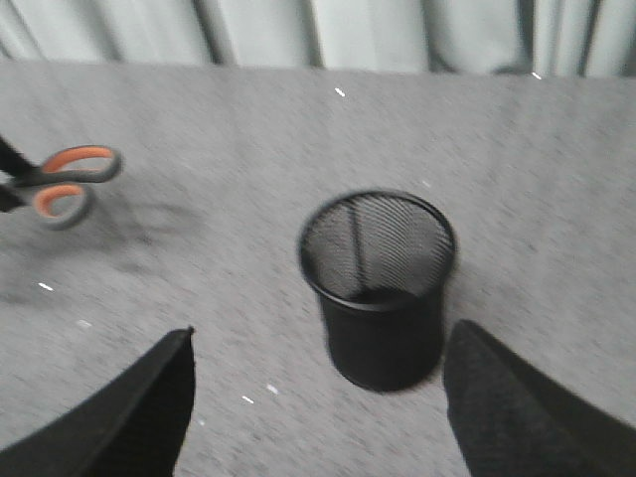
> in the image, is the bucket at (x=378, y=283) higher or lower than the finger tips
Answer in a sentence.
In the image, the bucket at (x=378, y=283) appears higher than the finger tips.
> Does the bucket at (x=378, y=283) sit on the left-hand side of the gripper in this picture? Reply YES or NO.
NO
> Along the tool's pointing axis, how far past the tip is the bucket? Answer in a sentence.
Measured along the approach axis, the fingertips are short of the bucket by 21.3 centimetres.
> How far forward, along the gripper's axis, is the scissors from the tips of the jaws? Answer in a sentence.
Along where the gripper points, the separation between its tips and the scissors is 26.5 centimetres.
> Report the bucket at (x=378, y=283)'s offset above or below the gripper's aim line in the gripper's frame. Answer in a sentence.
For the arm to point straight at the bucket at (x=378, y=283), its up/down shift in gripper coordinates is 8.9 centimetres down.
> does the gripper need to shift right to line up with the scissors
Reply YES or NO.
NO
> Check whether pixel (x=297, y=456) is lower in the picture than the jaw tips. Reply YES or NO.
YES.
